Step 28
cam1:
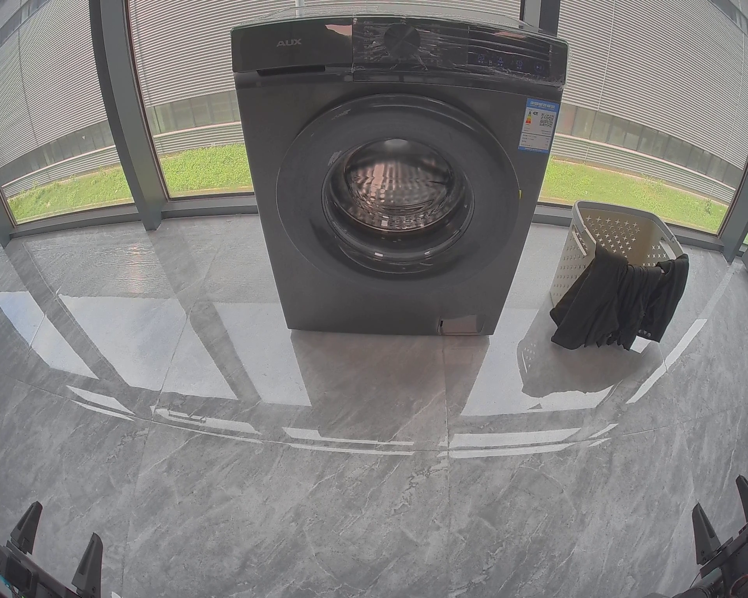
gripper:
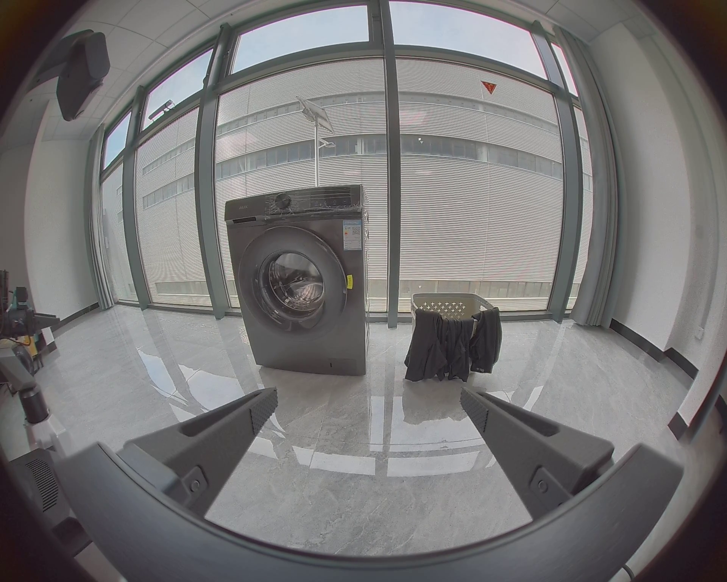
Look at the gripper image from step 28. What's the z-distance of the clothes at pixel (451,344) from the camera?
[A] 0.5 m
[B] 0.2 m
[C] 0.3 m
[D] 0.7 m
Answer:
[D] 0.7 m
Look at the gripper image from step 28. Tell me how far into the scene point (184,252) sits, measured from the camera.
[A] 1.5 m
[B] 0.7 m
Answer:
[A] 1.5 m
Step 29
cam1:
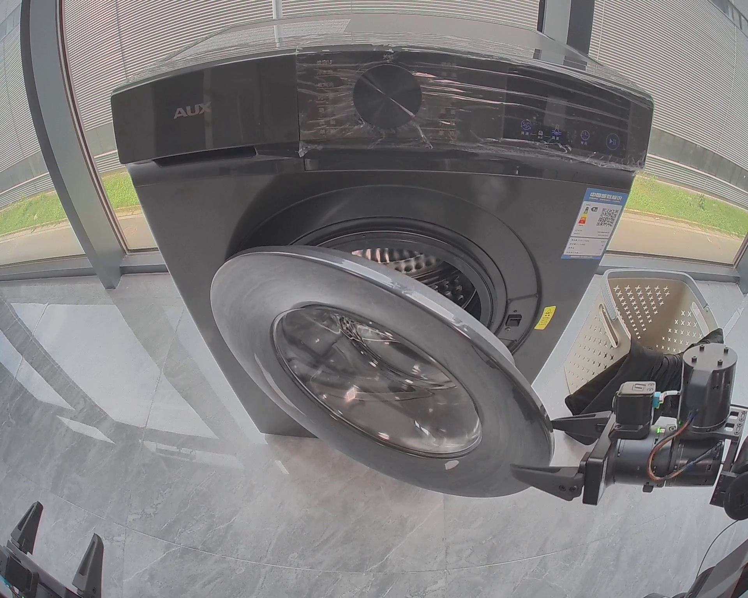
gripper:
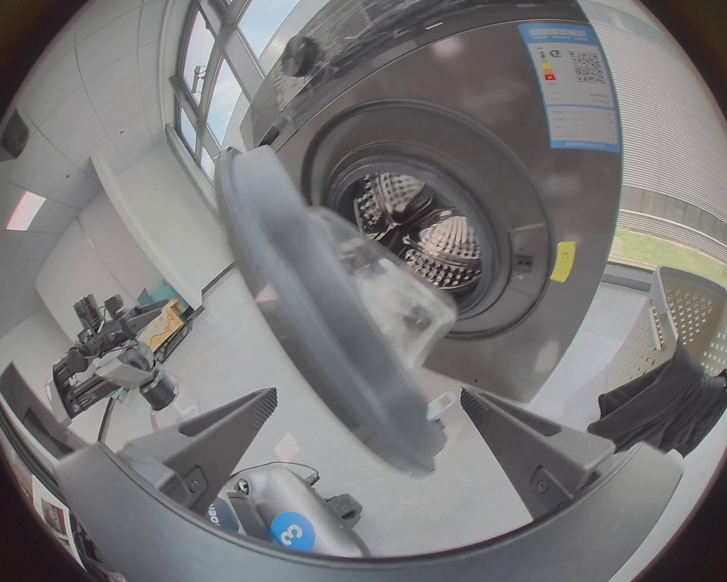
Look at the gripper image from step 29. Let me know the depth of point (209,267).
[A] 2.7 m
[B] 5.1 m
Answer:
[A] 2.7 m
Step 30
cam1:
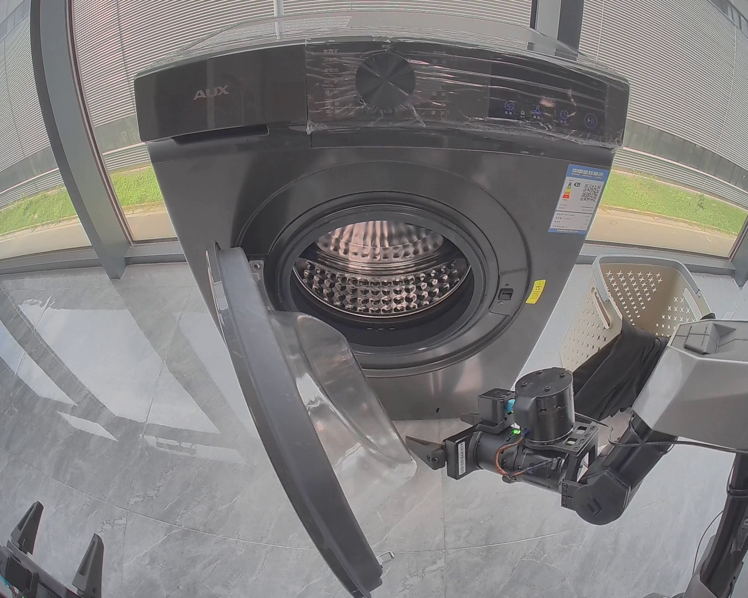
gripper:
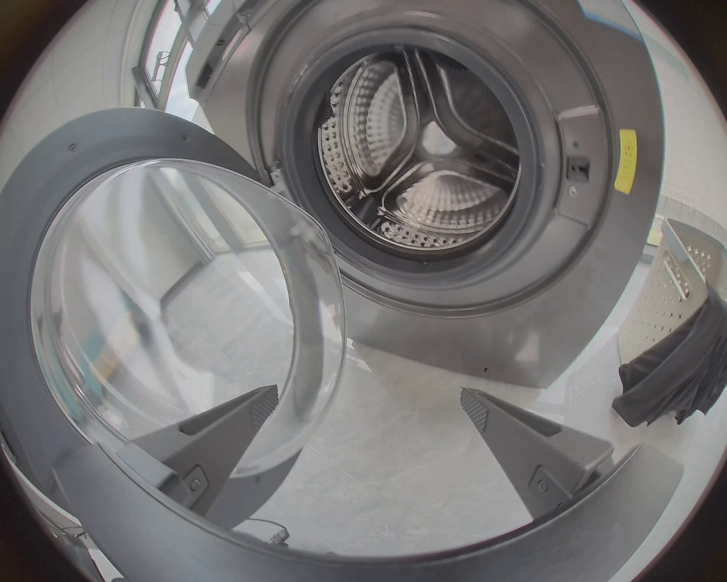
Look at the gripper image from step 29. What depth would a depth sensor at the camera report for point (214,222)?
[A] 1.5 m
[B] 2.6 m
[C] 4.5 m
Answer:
[B] 2.6 m
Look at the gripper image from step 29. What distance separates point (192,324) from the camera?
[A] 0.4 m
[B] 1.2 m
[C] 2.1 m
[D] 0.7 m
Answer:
[C] 2.1 m
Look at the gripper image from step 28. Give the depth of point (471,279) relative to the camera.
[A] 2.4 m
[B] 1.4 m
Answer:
[B] 1.4 m
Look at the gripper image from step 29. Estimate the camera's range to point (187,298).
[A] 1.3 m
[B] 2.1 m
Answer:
[B] 2.1 m
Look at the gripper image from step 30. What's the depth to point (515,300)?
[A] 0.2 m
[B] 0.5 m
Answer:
[A] 0.2 m
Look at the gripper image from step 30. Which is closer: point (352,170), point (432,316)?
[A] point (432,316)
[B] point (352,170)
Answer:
[A] point (432,316)
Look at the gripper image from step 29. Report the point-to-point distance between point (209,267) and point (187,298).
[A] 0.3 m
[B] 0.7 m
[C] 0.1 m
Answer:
[B] 0.7 m
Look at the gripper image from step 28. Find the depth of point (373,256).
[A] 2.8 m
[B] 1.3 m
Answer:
[B] 1.3 m
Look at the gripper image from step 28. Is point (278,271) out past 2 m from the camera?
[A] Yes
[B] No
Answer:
[B] No
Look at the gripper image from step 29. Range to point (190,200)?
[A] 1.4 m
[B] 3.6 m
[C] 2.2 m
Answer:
[C] 2.2 m
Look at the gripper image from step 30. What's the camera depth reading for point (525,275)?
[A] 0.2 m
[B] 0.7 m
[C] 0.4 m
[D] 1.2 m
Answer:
[A] 0.2 m
